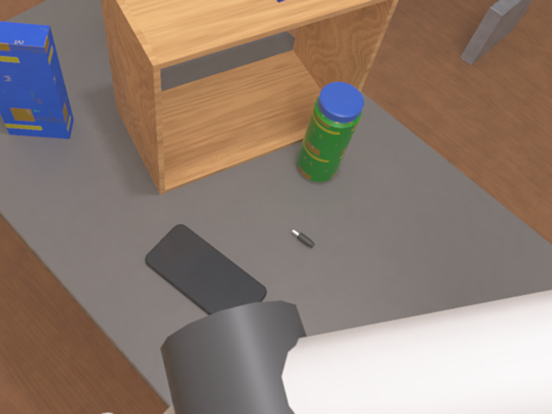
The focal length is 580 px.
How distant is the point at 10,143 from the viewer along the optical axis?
792 millimetres

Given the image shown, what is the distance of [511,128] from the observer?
1.808 metres

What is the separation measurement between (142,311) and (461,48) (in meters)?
1.605

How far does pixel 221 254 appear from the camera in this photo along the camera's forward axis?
2.456ft

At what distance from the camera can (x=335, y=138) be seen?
0.736m

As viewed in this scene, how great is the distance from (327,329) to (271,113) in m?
0.335

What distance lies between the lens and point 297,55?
0.935m

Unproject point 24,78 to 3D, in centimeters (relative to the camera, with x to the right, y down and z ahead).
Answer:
(-30.7, -15.7, 69.8)

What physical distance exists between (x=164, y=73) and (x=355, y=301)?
44.9cm

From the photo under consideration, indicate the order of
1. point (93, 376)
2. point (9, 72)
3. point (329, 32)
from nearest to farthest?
point (9, 72) < point (329, 32) < point (93, 376)

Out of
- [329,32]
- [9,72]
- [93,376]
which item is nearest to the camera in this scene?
[9,72]

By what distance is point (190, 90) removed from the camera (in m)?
0.872

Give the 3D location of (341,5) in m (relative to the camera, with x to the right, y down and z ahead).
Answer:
(0.072, -0.224, 0.650)

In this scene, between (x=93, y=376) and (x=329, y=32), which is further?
(x=93, y=376)

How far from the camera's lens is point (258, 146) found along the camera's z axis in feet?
2.759

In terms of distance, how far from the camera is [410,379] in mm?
256

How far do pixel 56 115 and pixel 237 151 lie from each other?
0.250 meters

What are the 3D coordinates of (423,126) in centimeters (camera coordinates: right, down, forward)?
(44.1, -24.2, 176.2)

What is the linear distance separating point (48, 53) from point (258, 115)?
313 millimetres

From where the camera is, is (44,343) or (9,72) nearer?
(9,72)

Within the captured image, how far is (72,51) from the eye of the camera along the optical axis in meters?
0.887

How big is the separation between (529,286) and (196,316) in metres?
0.451
